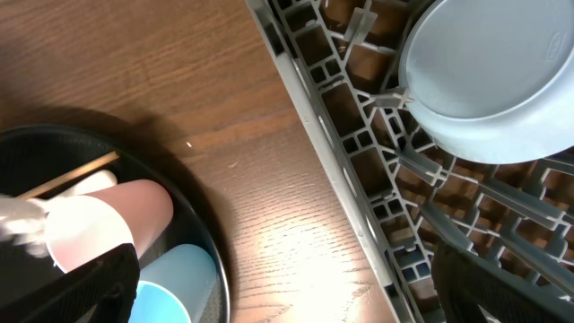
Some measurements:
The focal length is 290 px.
With axes x forward, y left, z up, give the vector in centimetres that goes from the camera to the pink cup.
(22.7, 13.5, -4.4)
